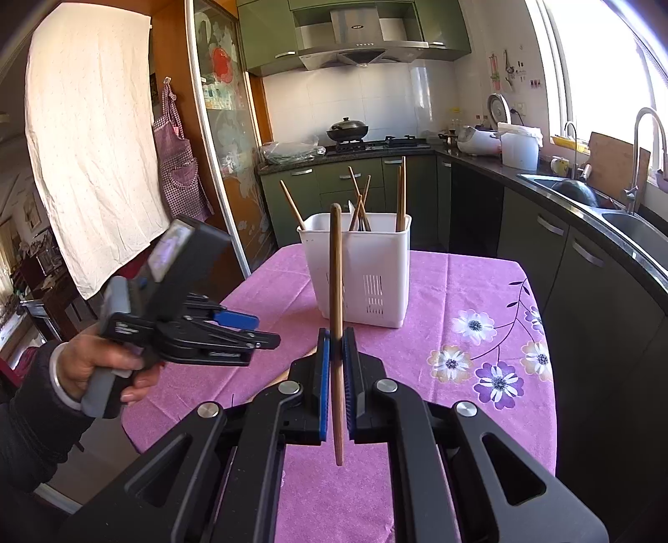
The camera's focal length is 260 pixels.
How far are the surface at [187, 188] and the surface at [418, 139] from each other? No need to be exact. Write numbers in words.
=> One hundred seventy-eight centimetres
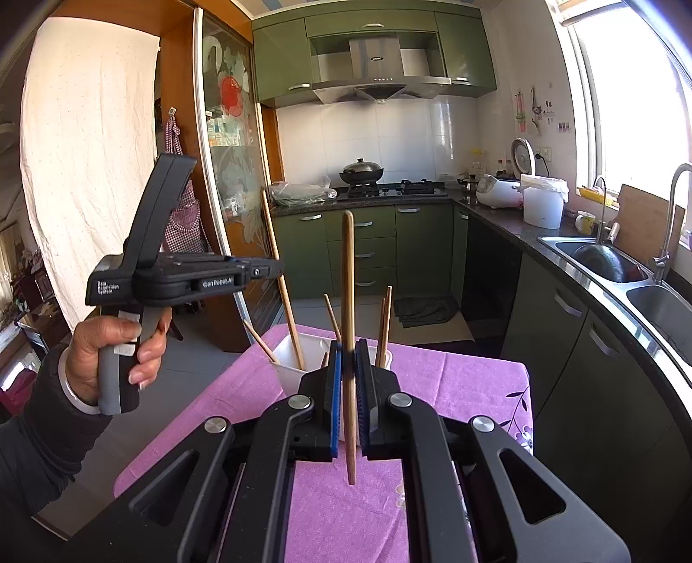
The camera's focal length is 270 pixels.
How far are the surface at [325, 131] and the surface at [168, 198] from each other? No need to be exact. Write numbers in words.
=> Two hundred fifteen centimetres
